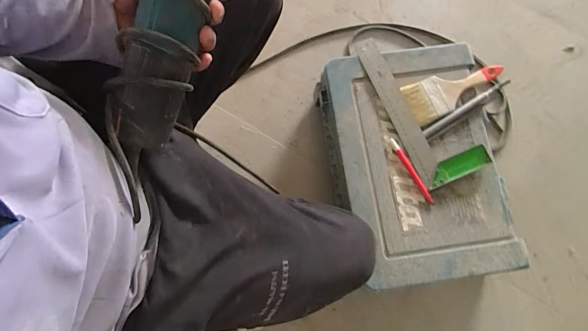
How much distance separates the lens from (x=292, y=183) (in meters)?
0.709

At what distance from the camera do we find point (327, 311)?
2.206ft

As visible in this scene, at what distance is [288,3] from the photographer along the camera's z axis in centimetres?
80.8

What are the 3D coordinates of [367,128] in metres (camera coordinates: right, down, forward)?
(0.136, -0.068, 0.628)

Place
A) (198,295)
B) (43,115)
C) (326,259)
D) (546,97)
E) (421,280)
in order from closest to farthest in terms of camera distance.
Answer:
(43,115), (198,295), (326,259), (421,280), (546,97)

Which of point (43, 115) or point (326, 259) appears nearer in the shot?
point (43, 115)

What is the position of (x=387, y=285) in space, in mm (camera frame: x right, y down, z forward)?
(153, 196, 558)

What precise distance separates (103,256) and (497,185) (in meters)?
0.603

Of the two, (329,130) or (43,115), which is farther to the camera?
(329,130)

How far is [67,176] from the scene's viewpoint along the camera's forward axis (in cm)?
25.1

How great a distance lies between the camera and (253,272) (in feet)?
1.363

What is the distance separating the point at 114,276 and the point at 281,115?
49.7 centimetres

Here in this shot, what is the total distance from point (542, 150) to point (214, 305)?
0.737m

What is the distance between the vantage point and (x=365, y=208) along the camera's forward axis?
58.9 centimetres

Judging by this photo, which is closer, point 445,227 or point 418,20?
point 445,227

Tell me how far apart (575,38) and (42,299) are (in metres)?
1.071

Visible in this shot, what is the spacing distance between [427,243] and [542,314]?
291mm

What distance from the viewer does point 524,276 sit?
2.193 ft

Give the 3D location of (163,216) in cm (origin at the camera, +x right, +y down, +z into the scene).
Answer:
(-15.1, 5.9, 39.2)

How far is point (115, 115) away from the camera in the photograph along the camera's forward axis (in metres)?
0.333

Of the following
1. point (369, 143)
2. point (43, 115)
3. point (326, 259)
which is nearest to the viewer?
point (43, 115)

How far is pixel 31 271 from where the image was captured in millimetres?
198

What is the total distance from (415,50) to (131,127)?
54.1cm
